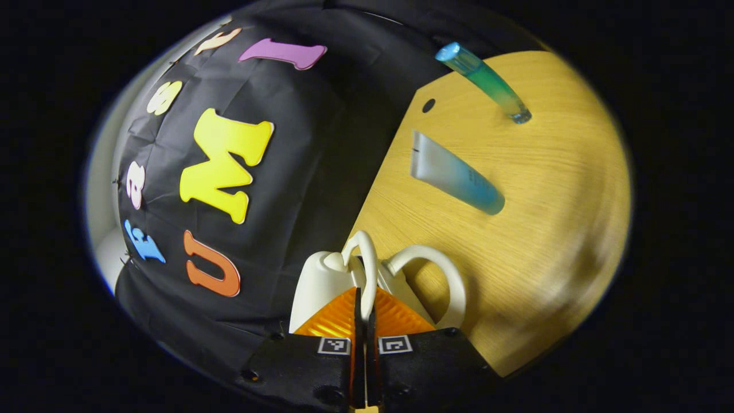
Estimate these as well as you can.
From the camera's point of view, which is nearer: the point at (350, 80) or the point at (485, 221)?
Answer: the point at (485, 221)
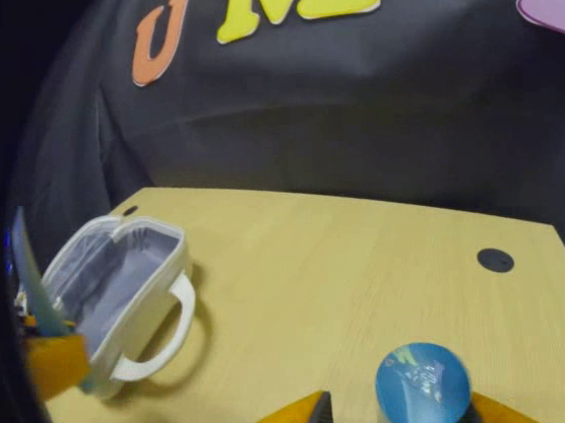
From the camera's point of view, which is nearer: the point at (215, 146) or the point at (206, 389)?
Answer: the point at (206, 389)
